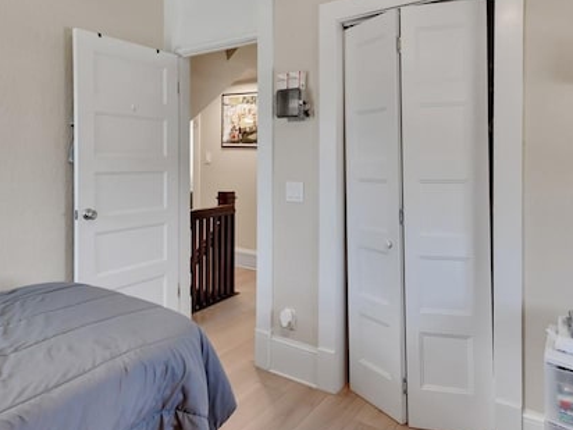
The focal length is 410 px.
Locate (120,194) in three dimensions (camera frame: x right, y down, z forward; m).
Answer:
(-1.07, -0.14, 2.62)

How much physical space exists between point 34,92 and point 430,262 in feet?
7.71

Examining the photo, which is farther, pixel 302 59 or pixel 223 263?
pixel 223 263

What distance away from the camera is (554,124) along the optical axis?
1660 millimetres

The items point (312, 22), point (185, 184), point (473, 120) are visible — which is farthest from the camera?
point (185, 184)

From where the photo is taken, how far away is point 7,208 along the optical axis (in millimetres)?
2221

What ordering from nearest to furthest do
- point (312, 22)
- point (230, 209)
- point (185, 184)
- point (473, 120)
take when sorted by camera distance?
1. point (473, 120)
2. point (312, 22)
3. point (185, 184)
4. point (230, 209)

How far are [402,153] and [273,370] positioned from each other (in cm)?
156

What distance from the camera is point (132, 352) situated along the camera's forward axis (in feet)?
4.02

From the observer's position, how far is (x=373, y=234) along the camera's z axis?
217 cm

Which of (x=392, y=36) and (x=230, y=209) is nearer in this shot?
(x=392, y=36)

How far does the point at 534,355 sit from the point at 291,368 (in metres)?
1.32

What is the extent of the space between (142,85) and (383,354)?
87.7 inches

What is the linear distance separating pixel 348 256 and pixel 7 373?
166 centimetres

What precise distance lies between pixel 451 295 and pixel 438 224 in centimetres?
34

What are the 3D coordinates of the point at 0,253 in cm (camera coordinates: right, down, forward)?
(-153, 20, 220)

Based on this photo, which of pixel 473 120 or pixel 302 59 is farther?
pixel 302 59

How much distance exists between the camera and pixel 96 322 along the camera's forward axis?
140 centimetres

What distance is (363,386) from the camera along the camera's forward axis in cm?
230

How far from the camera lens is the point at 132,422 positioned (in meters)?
1.18

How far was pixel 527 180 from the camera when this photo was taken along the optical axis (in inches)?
68.1

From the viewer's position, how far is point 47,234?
2.41 metres

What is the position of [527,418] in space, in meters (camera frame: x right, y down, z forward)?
(1.03, 0.86, 1.80)
